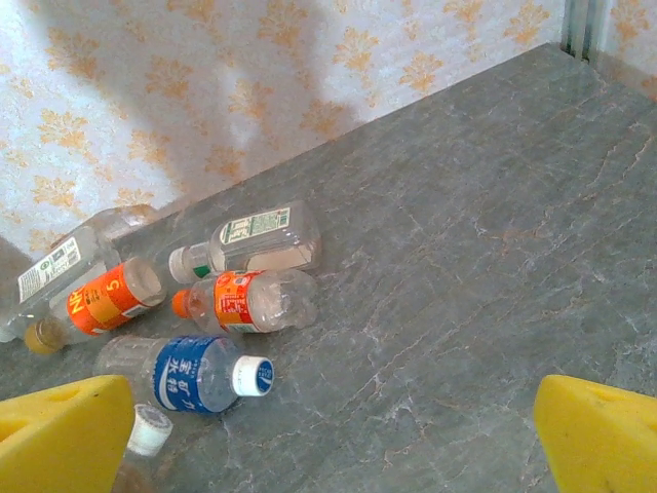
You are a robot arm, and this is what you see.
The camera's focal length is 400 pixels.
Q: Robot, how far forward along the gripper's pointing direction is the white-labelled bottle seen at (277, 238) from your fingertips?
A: 28.0 cm
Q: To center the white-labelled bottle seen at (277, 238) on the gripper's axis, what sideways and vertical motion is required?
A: 5.3 cm left, 9.2 cm down
